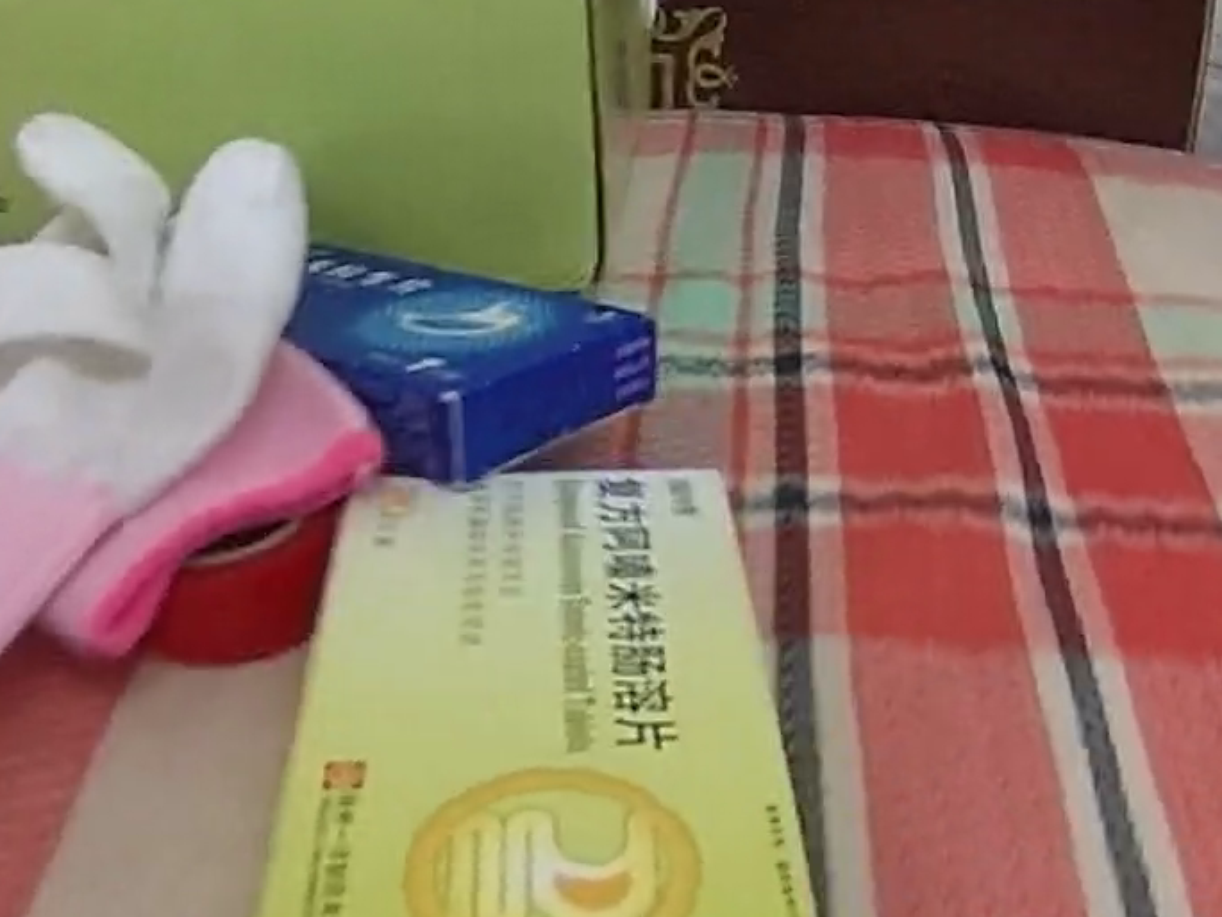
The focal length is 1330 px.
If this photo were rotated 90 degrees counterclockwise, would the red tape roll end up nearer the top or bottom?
bottom
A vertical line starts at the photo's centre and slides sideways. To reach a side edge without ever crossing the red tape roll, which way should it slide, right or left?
right
